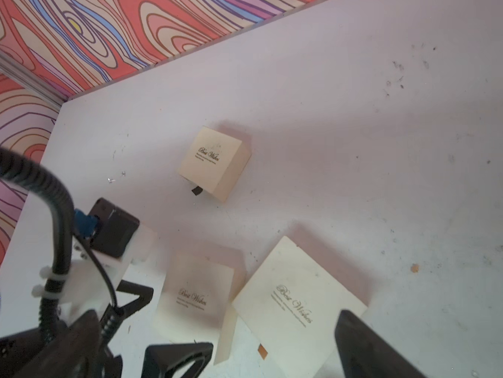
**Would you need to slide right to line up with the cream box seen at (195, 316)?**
No.

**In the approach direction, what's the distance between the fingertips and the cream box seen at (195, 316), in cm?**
13.5 cm more.

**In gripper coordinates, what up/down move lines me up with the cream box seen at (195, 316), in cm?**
Move the gripper 17.7 cm down.

